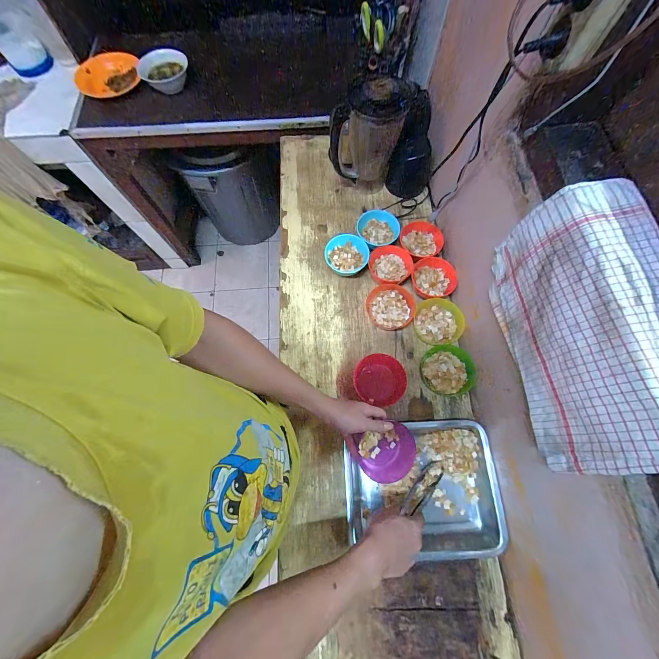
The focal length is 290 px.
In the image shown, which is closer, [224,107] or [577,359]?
[577,359]

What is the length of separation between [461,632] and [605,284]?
648mm

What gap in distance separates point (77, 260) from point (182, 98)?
115.3 cm

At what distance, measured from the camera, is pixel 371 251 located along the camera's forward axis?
773 millimetres

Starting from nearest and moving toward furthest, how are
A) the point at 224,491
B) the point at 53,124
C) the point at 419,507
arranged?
the point at 224,491 < the point at 419,507 < the point at 53,124

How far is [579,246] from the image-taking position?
0.383 m

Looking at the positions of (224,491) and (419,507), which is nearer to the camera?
(224,491)

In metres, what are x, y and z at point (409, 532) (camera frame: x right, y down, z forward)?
(0.126, 0.319, 0.456)

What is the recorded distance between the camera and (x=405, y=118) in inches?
28.27

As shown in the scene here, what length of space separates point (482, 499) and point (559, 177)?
0.608 meters

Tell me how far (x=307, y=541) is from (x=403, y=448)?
27.1cm

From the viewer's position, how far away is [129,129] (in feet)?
2.993

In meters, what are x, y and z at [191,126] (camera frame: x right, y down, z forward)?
(-0.432, -0.639, 0.917)

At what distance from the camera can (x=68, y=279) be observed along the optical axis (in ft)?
0.676

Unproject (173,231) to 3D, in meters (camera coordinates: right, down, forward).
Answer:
(-0.780, -0.493, 1.463)

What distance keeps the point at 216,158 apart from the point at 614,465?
1403mm

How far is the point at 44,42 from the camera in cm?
99.8

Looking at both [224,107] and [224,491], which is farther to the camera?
[224,107]

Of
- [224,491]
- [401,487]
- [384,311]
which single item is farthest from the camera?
[384,311]

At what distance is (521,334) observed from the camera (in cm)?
47.4

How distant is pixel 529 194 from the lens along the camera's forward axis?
0.462 m

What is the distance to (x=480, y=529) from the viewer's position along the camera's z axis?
576 millimetres

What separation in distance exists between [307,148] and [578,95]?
2.409 feet
